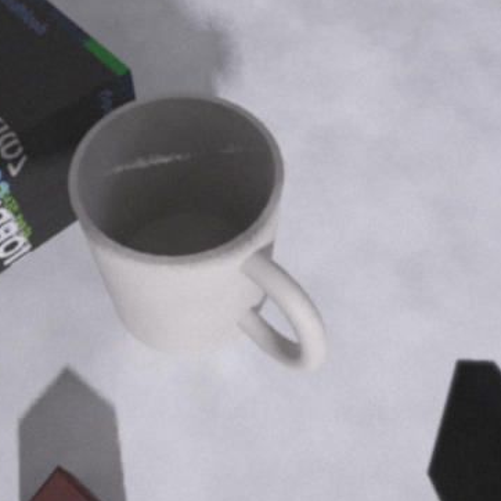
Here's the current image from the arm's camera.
To face the spot at pixel column 60, row 64 head-on, the hand should translate 6 centimeters left and 2 centimeters up.
To be level with the mug, the gripper must still advance 19 centimeters.
The left/right gap between the gripper fingers and the spot at pixel column 428, row 146 measures 13 centimeters right.
To be level with the spot at pixel column 428, row 146, the gripper must still advance 23 centimeters.
